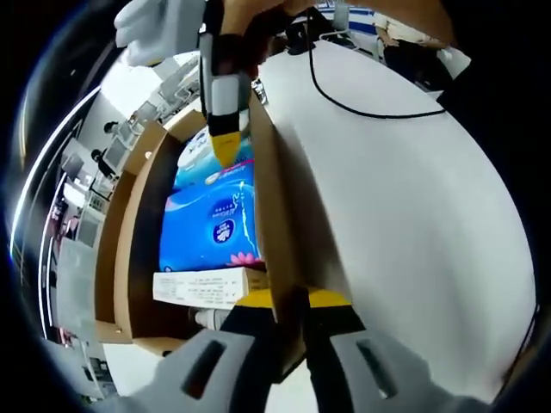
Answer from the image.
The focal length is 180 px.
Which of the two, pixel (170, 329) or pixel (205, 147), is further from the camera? Pixel (205, 147)
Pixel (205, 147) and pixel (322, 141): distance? Approximately 14.6 centimetres
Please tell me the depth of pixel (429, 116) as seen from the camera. Approximately 17.7 centimetres
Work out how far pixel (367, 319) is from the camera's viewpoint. Approximately 12.3 centimetres
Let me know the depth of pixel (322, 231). Approximately 17.3 centimetres
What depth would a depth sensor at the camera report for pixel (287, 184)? Approximately 21.0 centimetres
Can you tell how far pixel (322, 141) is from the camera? Approximately 22.1 centimetres
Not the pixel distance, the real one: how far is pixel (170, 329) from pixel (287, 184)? Approximately 21.4 centimetres
